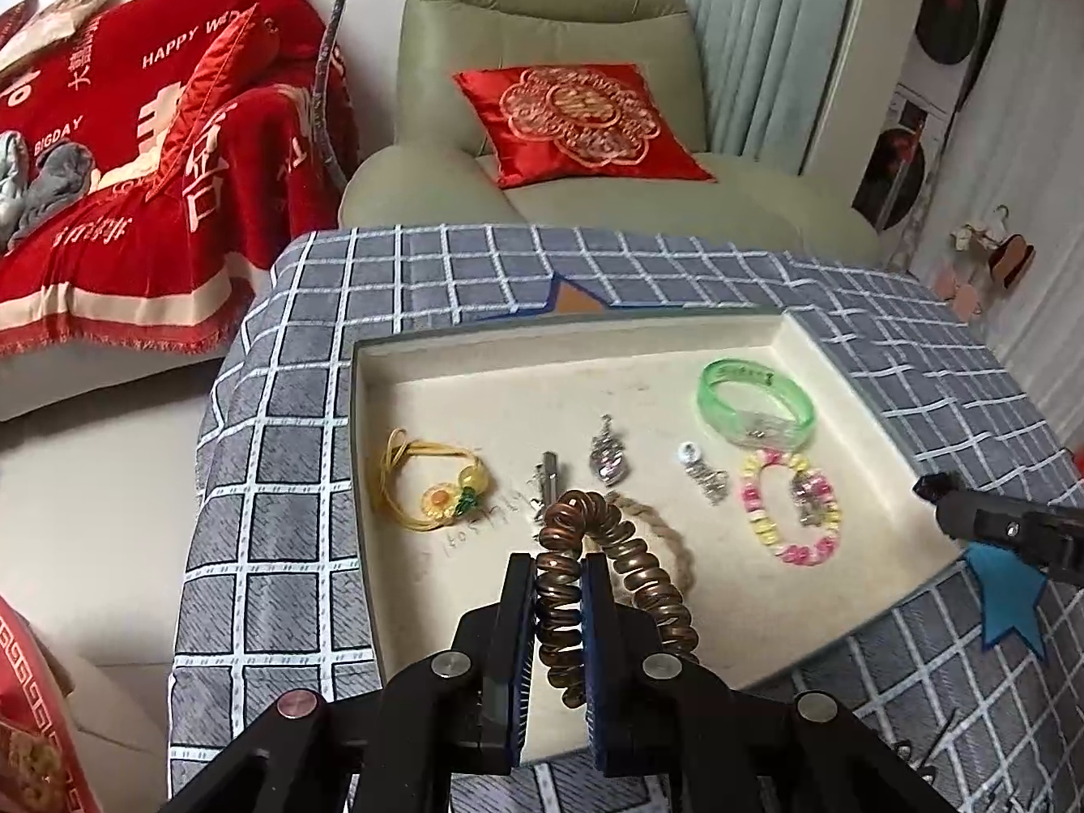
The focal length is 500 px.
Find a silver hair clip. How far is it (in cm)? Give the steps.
Position in the image: (714, 484)
Edge pixels: (683, 443), (725, 497)
Apparent span = sqrt((725 - 683)**2 + (497 - 443)**2) = 68 px
Real span ~ 3.6 cm
Depth = focal length * real span / apparent span = 500 * 3.6 / 68 = 26.5 cm
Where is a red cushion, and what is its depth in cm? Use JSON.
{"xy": [556, 122], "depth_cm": 76.5}
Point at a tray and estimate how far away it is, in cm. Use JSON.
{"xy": [511, 389], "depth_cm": 27.8}
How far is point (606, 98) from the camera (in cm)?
81.3
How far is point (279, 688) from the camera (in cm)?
15.9
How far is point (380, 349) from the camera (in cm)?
25.1
